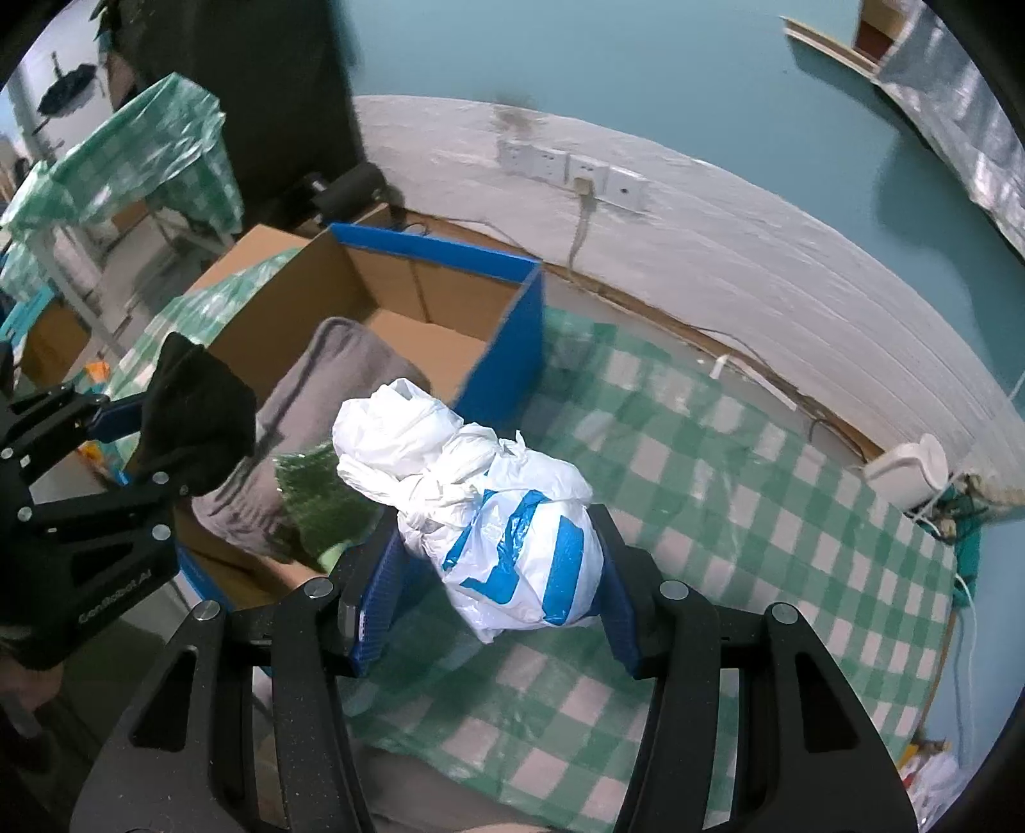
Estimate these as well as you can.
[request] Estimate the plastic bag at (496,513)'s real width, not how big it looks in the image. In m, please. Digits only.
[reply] 0.04
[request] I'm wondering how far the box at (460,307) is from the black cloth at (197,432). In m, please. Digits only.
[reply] 0.25
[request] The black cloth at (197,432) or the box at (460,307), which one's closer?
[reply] black cloth
